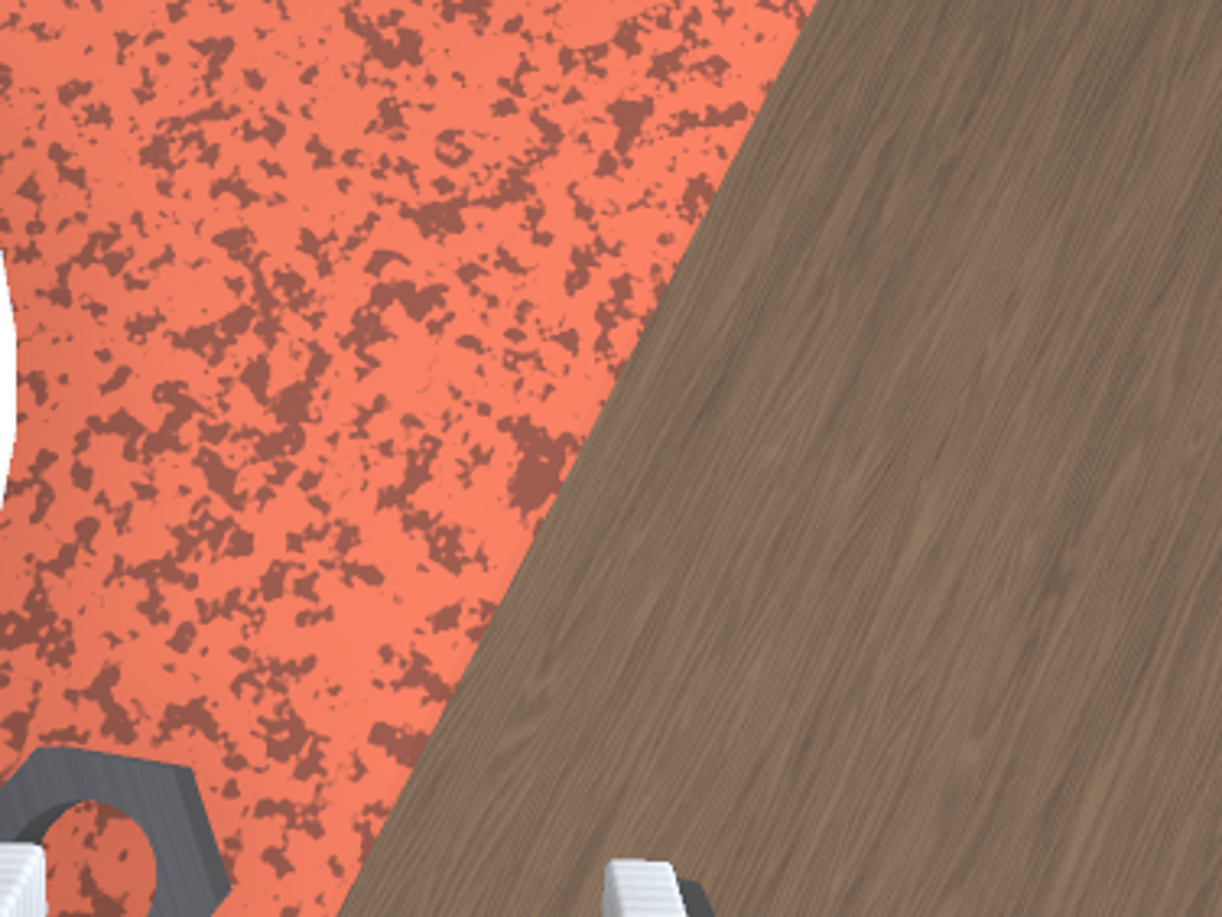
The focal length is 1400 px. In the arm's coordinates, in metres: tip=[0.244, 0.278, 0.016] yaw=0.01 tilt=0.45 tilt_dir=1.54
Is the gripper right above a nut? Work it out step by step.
Nut: at (180, 873)
Going straight down, the gripper lands at: (363, 824)
Gap right in the image: about -0.028 m
Gap up in the image: about -0.008 m
Image right, in the arm's axes = (cos(yaw), sin(yaw)) = (cos(0.01), sin(0.01)) = (1.000, 0.010)
Image up, in the arm's axes = (-sin(yaw), cos(yaw)) = (-0.010, 1.000)
Move = gap right * image right + gap up * image up = -0.028 * (1.000, 0.010) + (-0.008) * (-0.010, 1.000) = (-0.028, -0.008) m
New position = tip + move = (0.244, 0.278) + (-0.028, -0.008) = (0.216, 0.270) m
Length of the move = sqrt((-0.028)^2 + (-0.008)^2) = 0.029 m
Lined up (within 0.02 m)? 0.029 >= 0.02, so no
